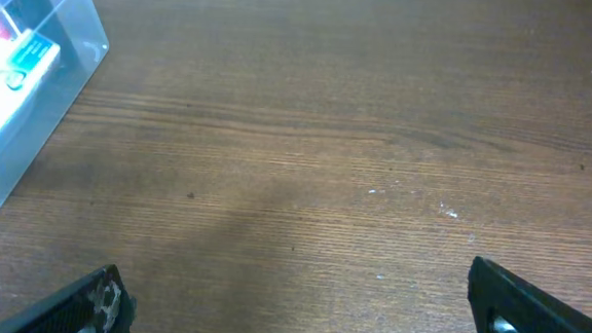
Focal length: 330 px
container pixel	71,48
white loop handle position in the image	white loop handle not found
